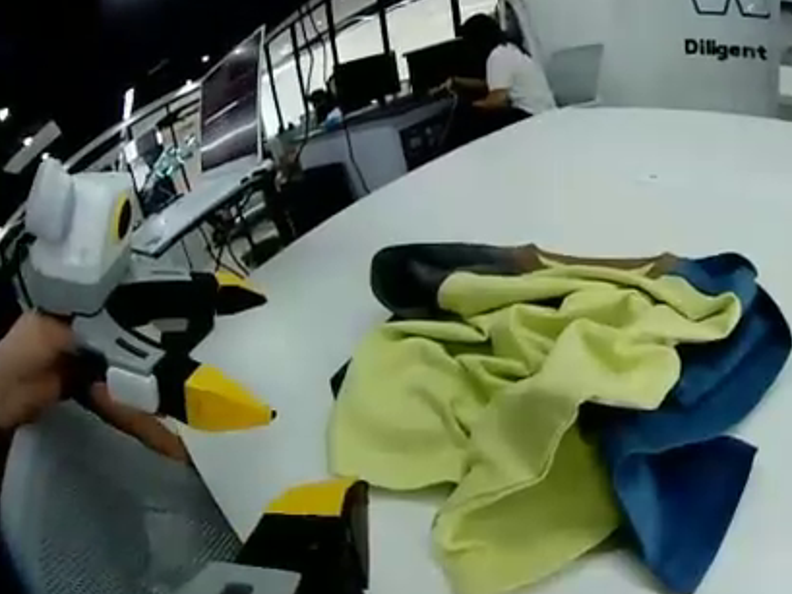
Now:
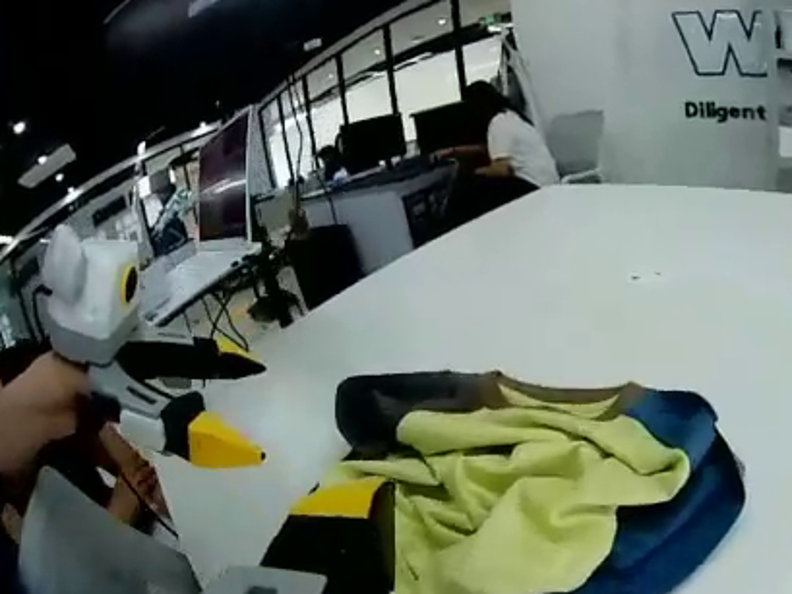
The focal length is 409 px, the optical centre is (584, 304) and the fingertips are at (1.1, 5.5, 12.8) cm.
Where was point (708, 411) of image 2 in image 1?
[749, 268]
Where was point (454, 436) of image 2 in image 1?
[500, 290]
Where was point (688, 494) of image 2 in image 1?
[740, 335]
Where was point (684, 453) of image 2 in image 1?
[735, 295]
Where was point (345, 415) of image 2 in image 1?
[382, 285]
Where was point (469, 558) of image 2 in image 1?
[538, 385]
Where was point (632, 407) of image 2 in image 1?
[672, 270]
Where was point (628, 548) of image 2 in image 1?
[690, 384]
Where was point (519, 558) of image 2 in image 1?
[595, 376]
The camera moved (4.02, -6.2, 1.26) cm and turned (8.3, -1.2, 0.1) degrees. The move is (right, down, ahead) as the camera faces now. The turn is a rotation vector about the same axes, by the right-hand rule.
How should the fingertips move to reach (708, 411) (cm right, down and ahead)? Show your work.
Same point in image 1: (749, 268)
Lens distortion: too large to triangulate
Depth by eye: about 27.2 cm
Right of the camera: about 8.8 cm
Down from the camera: about 7.6 cm
Offset = (right, down, depth) - fingertips = (8.8, 7.6, 27.2) - (1.1, 5.5, 12.8) = (7.7, 2.1, 14.4) cm
Between the fingers? no
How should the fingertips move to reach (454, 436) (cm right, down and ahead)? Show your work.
Same point in image 1: (500, 290)
Lens distortion: too large to triangulate
Depth by eye: about 27.1 cm
Right of the camera: about -9.3 cm
Down from the camera: about 9.5 cm
Offset = (right, down, depth) - fingertips = (-9.3, 9.5, 27.1) - (1.1, 5.5, 12.8) = (-10.4, 4.0, 14.3) cm
Between the fingers? no
